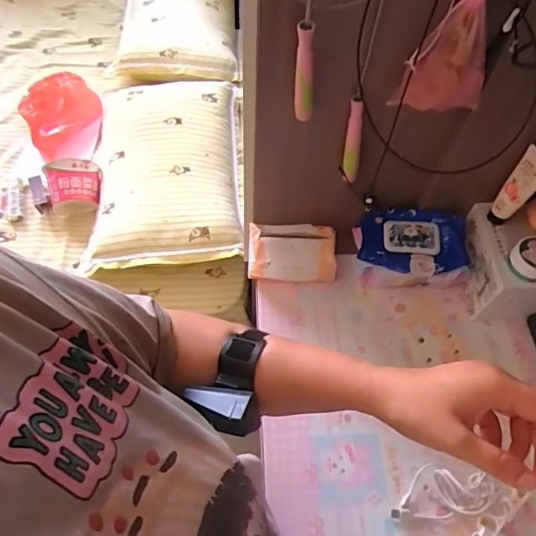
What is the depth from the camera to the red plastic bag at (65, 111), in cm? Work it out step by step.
Edge pixels: (60, 72), (60, 160)
Physical span across the view ≈ 26.6 cm
Span in the image = 160 − 72 = 88 px
Focal length ≈ 470 px
Depth = focal length × physical span ÷ span in the image = 470 × 26.6 ÷ 88 = 142.1 cm
